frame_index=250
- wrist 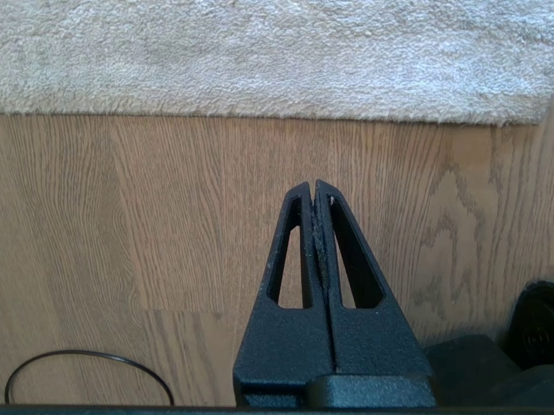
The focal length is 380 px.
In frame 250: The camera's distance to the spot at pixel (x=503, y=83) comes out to 38 centimeters.
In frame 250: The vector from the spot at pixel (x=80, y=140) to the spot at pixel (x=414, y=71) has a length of 38 centimeters.
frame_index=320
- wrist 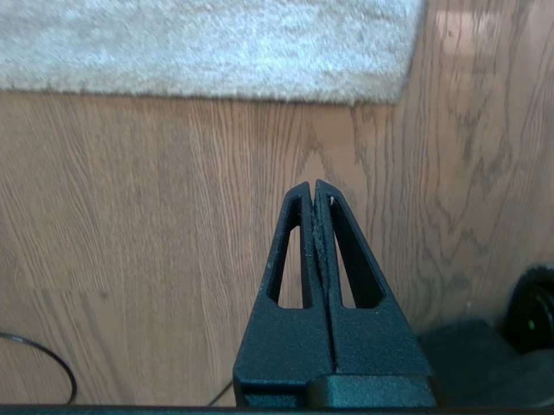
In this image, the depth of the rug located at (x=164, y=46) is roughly 38 centimeters.
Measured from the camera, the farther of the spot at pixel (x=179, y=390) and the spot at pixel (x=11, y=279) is the spot at pixel (x=179, y=390).
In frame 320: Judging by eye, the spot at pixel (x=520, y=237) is 47 centimeters from the camera.
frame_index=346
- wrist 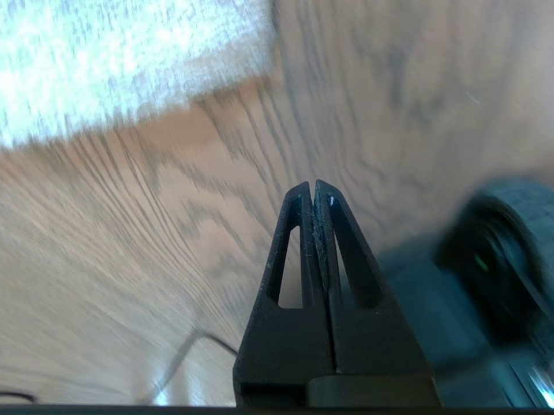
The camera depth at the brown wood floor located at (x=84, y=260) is 34 centimeters.
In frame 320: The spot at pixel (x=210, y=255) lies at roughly 50 centimeters from the camera.
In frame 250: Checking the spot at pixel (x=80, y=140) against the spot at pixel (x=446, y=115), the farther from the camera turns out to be the spot at pixel (x=80, y=140).
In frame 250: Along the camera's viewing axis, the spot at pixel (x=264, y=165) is 44 centimeters out.
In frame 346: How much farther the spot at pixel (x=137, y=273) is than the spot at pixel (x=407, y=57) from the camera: 13 centimeters.
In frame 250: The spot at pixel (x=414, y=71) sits 38 centimeters from the camera.
